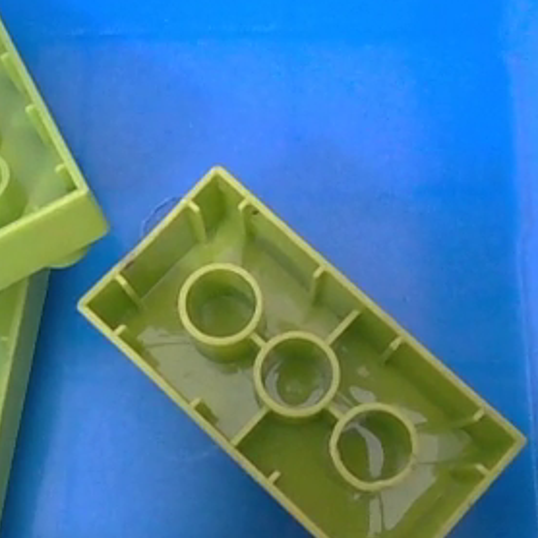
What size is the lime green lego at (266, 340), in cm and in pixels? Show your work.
True size ~ 6.4 cm
Edges: (153, 231), (455, 522)
Size in the image = sqrt((455 - 153)**2 + (522 - 231)**2) = 419 px
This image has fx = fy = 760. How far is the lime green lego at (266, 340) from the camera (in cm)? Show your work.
Depth = focal length * true size / size in the image = 760 * 6.4 / 419 = 11.6 cm
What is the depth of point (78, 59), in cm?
15.0
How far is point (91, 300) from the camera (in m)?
0.119
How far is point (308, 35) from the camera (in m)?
0.150
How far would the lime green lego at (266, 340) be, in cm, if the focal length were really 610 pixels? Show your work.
Depth = focal length * true size / size in the image = 610 * 6.4 / 419 = 9.3 cm
